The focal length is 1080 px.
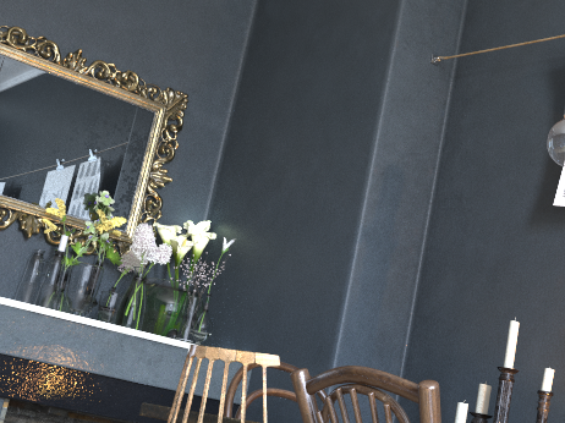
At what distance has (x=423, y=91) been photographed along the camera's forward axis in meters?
3.96

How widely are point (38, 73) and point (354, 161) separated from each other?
1321mm

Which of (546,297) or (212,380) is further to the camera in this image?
(212,380)

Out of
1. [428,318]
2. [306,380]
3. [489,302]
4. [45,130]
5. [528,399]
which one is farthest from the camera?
[45,130]

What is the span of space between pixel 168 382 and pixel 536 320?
1317 mm

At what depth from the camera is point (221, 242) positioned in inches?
178

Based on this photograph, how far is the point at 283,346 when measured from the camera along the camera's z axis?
3.94m

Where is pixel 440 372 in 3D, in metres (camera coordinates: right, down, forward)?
(0.53, 0.54, 3.66)

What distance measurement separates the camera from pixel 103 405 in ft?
12.3

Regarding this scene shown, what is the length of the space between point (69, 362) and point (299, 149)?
1.20 metres

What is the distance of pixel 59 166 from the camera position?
14.1 feet

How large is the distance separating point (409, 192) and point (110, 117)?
1.32 metres

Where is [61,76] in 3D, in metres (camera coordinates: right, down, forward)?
(-0.87, -0.54, 4.33)

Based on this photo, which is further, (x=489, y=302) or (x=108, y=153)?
(x=108, y=153)

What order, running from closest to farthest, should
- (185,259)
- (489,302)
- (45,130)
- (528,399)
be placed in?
(528,399)
(489,302)
(45,130)
(185,259)

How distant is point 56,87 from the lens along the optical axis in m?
4.32

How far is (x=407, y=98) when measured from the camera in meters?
3.91

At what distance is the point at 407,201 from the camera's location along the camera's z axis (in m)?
3.88

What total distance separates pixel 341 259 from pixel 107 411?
0.94 m

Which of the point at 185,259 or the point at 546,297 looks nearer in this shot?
the point at 546,297

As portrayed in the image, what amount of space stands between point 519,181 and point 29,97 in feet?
6.31

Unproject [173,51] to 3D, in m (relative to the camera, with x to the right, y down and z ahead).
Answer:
(-0.47, -0.68, 4.64)

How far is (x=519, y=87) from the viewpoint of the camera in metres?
3.72
